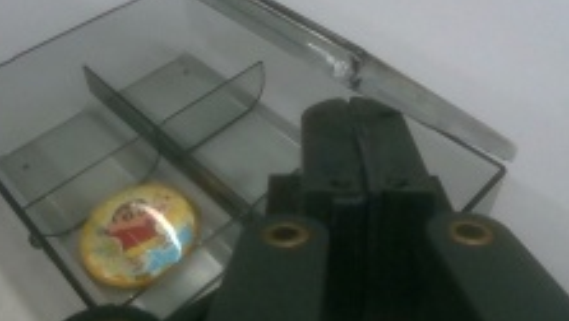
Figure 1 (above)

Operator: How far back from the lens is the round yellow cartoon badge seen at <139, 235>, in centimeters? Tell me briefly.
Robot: Roughly 21.6 cm.
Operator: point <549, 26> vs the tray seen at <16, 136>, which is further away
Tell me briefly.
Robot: Point <549, 26> is more distant.
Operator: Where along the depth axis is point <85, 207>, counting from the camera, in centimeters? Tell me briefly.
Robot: 23.2 cm from the camera.
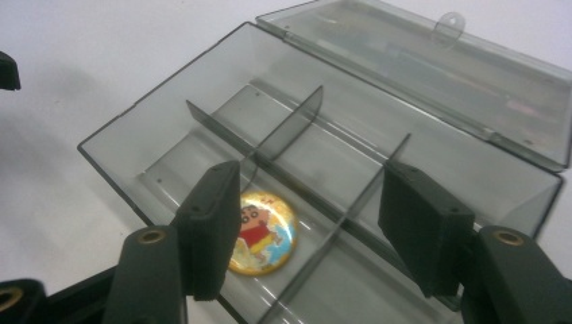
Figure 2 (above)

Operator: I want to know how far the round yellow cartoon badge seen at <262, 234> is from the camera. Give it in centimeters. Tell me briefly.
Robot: Roughly 15.2 cm.
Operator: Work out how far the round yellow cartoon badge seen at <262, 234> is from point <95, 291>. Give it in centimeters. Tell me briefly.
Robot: My estimate is 9.6 cm.
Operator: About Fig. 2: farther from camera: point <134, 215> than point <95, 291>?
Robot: yes
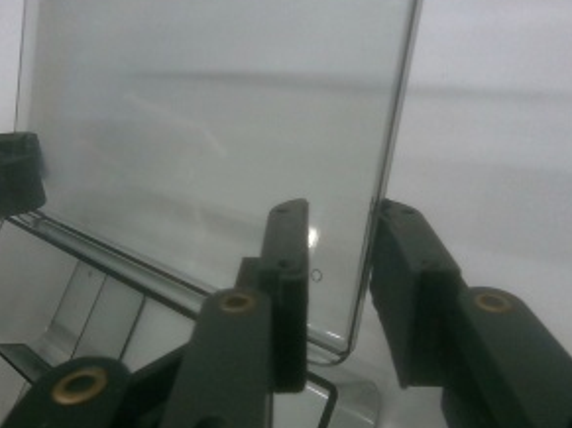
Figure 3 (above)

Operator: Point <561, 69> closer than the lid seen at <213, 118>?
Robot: yes
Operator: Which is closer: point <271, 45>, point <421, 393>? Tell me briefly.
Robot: Point <421, 393> is closer to the camera.
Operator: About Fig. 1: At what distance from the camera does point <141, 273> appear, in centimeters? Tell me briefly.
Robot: Maybe 20.8 cm.
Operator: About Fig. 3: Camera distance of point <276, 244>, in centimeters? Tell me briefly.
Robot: 8.3 cm or so.
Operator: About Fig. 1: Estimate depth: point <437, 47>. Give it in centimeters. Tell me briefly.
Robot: Around 29.9 cm.
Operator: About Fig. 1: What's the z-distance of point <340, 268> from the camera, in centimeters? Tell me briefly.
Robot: 7.8 cm.
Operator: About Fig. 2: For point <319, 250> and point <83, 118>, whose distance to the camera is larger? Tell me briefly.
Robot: Point <83, 118>.
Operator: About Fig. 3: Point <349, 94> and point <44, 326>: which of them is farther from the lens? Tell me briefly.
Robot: Point <44, 326> is deeper.
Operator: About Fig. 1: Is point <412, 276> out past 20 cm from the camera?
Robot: no
